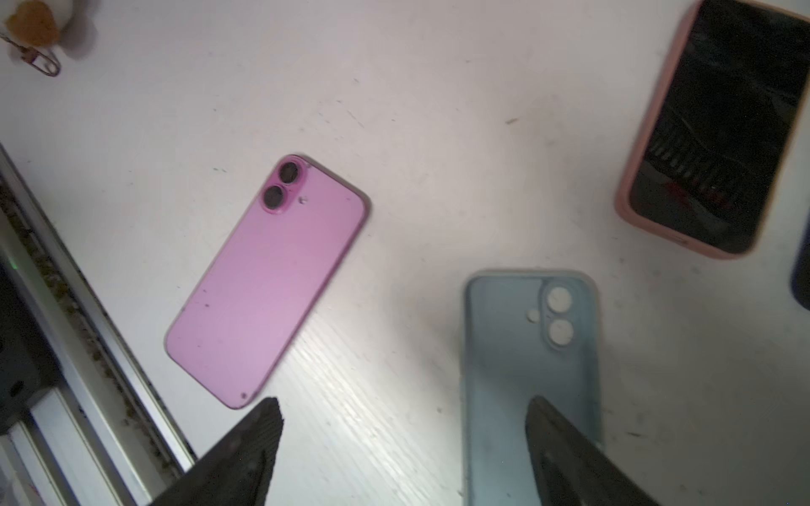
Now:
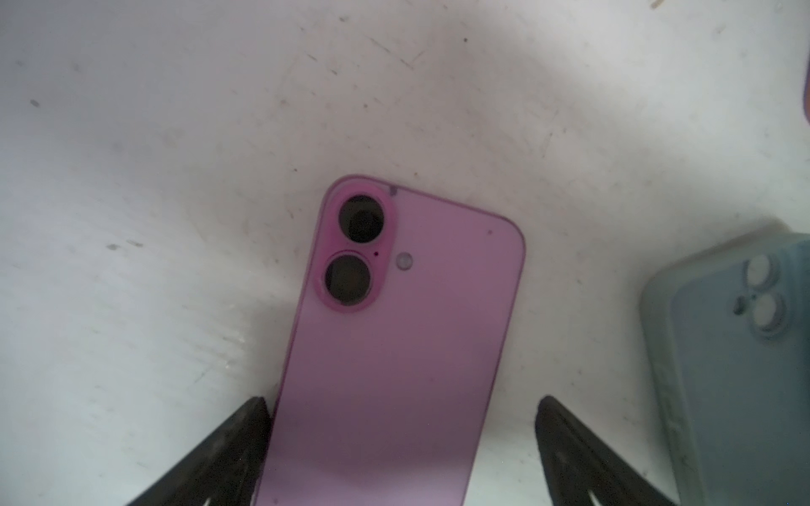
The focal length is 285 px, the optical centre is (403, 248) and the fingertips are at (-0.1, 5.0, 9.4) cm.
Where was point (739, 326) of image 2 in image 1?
[532, 331]
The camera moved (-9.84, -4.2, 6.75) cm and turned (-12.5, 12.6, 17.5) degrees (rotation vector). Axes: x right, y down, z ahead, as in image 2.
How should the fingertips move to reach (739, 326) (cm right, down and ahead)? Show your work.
Same point in image 1: (532, 331)
Lens distortion: small
Without the rotation = (532, 331) rotated by (12.5, -12.6, -17.5) degrees = (469, 235)
Shift in x = 469 - 739 = -270 px
Pixels from centre = 469 - 403 = 66 px
Depth = (focal length * move right - pixels from centre * move ahead) / shift = (285 * (-9.84) - 66 * 6.75) / (-270) = (-2804.4 - 445.5) / (-270) = -3249.9 / (-270) = 12.0 cm
Right of the camera ≈ 14.2 cm
Down from the camera ≈ 3.1 cm
Offset = (right, down, depth) - fingertips = (14.2, 3.1, 12.0) - (-0.1, 5.0, 9.4) = (14.3, -1.9, 2.6) cm
If I closed now, would that point be between the fingertips? no
